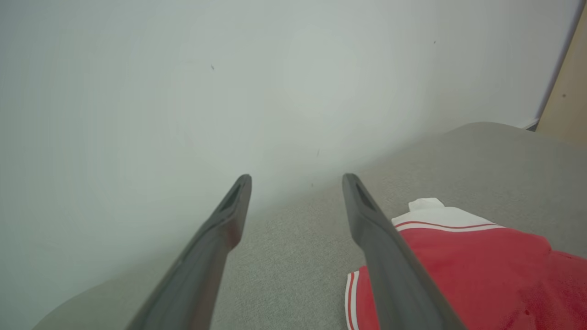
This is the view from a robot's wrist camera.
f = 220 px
Input: Is the garment near (467,270) at less than 33 cm from the camera? (yes/no)
Output: Yes.
Input: So how far away from us is the surface at (450,59) in this picture (centimetres)? Reply in plain English.
Output: Along the camera's viewing axis, the surface at (450,59) is 64 cm out.
Input: Camera distance of the surface at (349,31) (centimetres)? Reply in plain English.
Output: The depth of the surface at (349,31) is 48 cm.
Input: What's the range from the camera to the surface at (143,204) (centimetres)? Reply in plain English.
Output: The depth at the surface at (143,204) is 45 cm.
